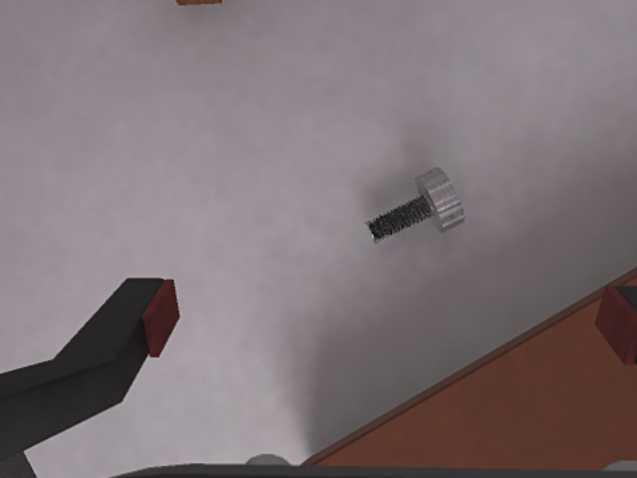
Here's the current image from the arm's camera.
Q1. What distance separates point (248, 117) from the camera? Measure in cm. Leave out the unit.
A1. 23

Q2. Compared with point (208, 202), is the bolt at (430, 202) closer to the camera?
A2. Yes.

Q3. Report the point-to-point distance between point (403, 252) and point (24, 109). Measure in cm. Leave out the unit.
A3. 20

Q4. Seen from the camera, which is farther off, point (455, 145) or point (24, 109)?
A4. point (24, 109)

